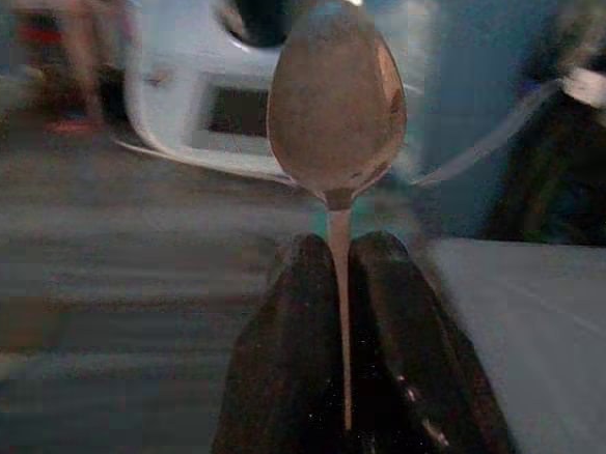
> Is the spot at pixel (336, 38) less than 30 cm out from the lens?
Yes
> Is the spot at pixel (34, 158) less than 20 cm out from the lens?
No
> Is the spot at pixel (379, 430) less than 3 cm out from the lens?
No
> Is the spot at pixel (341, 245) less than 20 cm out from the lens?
Yes
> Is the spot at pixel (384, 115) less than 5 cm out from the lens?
No
